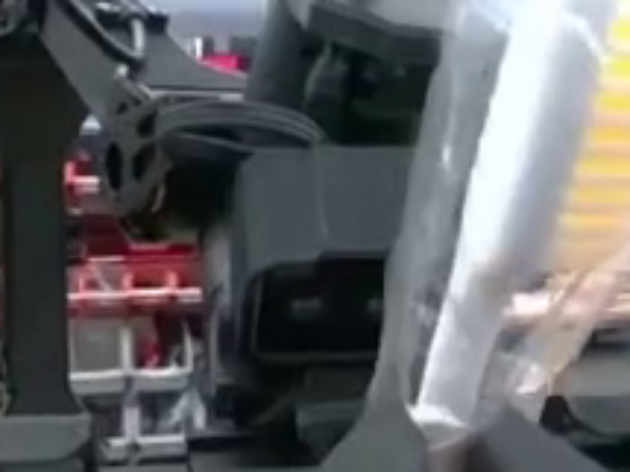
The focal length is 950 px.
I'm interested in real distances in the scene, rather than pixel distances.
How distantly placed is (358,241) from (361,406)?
0.156 feet

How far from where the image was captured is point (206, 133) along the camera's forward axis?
293 millimetres

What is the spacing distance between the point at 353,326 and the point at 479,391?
14.3cm

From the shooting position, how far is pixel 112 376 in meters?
2.27

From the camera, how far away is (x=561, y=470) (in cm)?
8.2

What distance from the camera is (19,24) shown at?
1.570 ft

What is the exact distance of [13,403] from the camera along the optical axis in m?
0.56

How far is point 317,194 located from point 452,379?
140 millimetres

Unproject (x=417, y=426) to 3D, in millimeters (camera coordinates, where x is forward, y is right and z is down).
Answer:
(93, 10, 19)

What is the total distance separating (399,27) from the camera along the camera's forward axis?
0.26m

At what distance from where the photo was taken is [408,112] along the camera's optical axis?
0.27m

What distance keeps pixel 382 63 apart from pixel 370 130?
0.066 feet

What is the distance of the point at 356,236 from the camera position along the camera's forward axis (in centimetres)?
22.2

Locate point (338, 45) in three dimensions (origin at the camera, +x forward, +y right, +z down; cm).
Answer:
(26.4, 0.7, -5.2)

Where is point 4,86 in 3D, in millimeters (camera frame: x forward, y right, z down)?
(520, -168, -80)

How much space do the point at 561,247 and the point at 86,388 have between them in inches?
89.63

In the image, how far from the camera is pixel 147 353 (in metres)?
2.34
